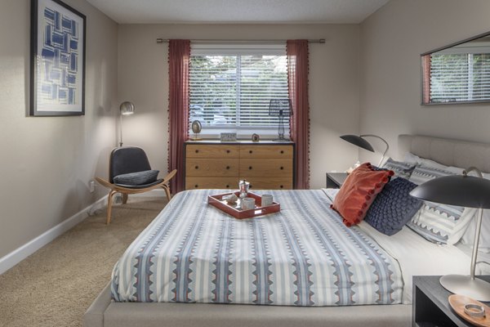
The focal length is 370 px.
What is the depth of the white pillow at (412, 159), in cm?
303.8
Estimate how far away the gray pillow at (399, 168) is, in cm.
271.9
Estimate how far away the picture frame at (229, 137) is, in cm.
509.8
